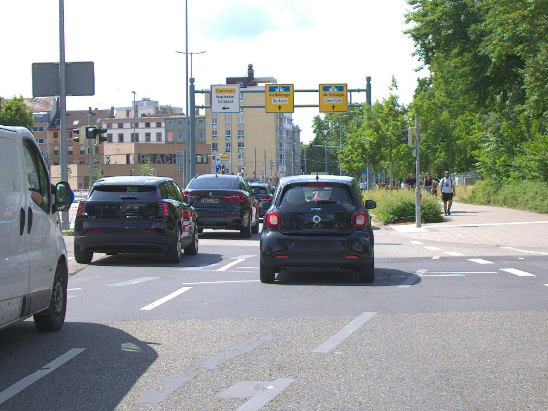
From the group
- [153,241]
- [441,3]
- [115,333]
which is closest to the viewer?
[115,333]

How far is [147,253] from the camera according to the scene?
20074 millimetres

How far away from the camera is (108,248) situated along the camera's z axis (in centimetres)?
1995

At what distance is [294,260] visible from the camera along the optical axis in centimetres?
1607

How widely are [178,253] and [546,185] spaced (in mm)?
30183

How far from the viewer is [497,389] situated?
8518 mm

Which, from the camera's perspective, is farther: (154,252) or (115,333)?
(154,252)

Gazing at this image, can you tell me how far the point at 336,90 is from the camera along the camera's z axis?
71084 mm

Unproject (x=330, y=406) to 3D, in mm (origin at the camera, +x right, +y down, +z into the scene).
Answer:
(375, 1327, 7810)

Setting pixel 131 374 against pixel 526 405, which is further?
pixel 131 374

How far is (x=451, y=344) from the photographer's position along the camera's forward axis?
10639mm

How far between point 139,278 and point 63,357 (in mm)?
7459

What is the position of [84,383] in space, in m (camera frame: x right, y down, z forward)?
(-1.39, 1.29, 8.62)

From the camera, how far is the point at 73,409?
7636mm

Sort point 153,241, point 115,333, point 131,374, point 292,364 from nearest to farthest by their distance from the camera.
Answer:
point 131,374 → point 292,364 → point 115,333 → point 153,241

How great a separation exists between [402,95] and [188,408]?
4320 centimetres

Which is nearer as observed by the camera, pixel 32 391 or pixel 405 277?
pixel 32 391

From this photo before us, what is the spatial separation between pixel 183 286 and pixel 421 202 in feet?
82.1

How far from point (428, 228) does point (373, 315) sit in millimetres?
22958

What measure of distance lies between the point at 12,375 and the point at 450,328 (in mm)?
4704

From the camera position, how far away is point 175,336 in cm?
1101

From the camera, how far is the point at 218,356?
9.81m

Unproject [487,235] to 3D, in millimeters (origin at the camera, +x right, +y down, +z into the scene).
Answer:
(5635, 788, 30933)
